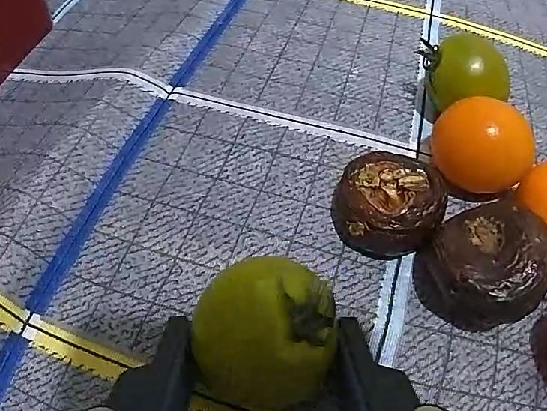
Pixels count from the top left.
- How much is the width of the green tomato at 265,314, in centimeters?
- 3.4 cm
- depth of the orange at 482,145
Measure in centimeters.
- 13.8 cm
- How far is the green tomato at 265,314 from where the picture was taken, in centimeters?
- 9.9 cm
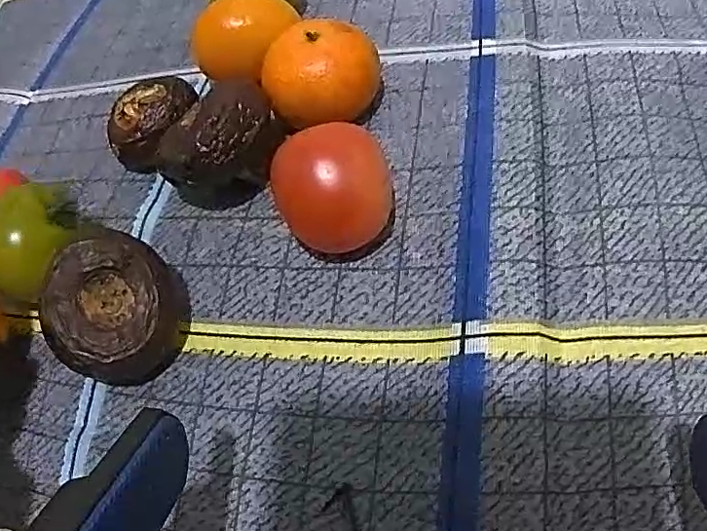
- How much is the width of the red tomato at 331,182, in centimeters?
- 3.0 cm
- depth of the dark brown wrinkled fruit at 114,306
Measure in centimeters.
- 13.7 cm
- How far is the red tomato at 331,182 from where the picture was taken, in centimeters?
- 14.6 cm
